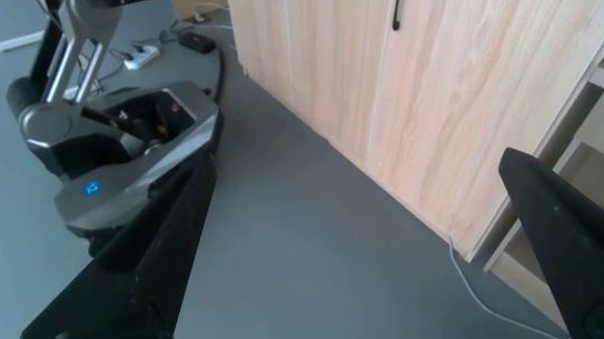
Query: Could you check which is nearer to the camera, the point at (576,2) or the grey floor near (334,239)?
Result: point at (576,2)
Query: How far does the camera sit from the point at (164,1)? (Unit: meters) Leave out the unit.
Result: 1.995
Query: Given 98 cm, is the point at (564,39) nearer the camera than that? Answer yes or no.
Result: yes
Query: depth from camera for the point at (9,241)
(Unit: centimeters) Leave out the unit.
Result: 109.9
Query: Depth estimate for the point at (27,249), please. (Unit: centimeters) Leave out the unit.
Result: 107.6
